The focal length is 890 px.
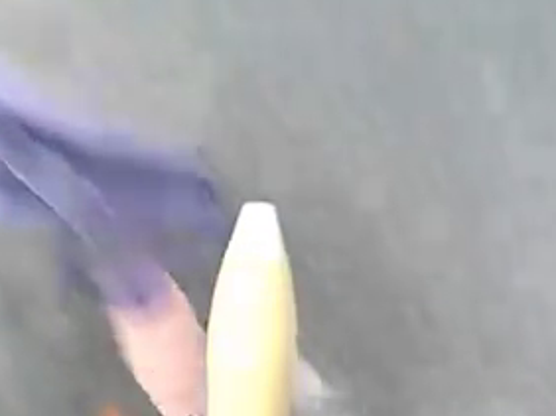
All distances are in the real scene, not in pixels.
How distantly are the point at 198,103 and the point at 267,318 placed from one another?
0.884 feet

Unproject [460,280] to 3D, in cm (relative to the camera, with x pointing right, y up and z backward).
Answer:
(6.9, -2.7, -33.0)

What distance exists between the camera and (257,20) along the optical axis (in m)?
0.406

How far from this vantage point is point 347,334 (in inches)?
12.56

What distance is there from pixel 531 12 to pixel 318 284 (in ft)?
0.553

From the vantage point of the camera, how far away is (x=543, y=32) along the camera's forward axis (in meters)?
0.398

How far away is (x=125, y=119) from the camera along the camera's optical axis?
377mm

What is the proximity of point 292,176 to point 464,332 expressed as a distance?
0.094m

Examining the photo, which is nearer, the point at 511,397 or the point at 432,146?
the point at 511,397

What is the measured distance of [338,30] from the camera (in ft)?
1.319

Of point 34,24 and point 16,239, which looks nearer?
point 16,239

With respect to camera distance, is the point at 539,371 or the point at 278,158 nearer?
the point at 539,371

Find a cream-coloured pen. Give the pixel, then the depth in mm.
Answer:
(249, 340), 120 mm

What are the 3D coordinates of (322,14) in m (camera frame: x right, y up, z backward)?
(0.020, 0.085, -0.408)

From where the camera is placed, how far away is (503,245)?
338 mm

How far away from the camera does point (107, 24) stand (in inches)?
16.02

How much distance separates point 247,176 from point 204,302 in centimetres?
6.0

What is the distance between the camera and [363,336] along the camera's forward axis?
0.318 meters
